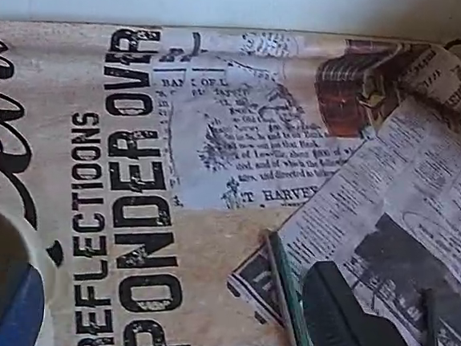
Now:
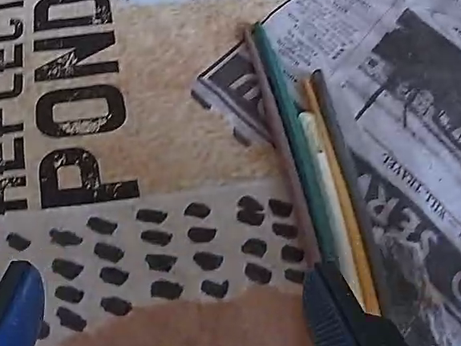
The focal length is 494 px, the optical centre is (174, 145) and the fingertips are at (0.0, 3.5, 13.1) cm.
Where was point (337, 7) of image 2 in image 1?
[331, 215]
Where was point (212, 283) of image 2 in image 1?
out of view
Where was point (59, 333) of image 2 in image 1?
out of view
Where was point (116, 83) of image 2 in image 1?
[175, 274]
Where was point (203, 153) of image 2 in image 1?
[234, 328]
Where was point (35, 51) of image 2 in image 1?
[116, 243]
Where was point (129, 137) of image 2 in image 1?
[185, 315]
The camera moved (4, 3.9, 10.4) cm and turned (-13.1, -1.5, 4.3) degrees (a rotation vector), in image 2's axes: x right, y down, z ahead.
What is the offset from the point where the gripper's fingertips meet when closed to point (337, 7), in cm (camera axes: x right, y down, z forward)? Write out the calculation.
Same point in image 1: (331, 215)
Lens distortion: too large to triangulate
Estimated depth ≈ 26.6 cm
Right of the camera ≈ 9.4 cm
Down from the camera ≈ -7.9 cm
Offset = (right, down, depth) - fingertips = (9.4, -7.9, 26.6) - (0.0, 3.5, 13.1) = (9.4, -11.4, 13.5) cm
If I closed now, would that point be between the fingertips? no
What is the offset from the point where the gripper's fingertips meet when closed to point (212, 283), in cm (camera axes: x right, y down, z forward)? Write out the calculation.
Same point in image 1: out of view, so can't triangulate
Estimated depth ≈ 18.6 cm
Right of the camera ≈ 1.5 cm
Down from the camera ≈ 5.4 cm
Offset = (right, down, depth) - fingertips = (1.5, 5.4, 18.6) - (0.0, 3.5, 13.1) = (1.5, 1.9, 5.5) cm
If I closed now, would that point be between the fingertips? no
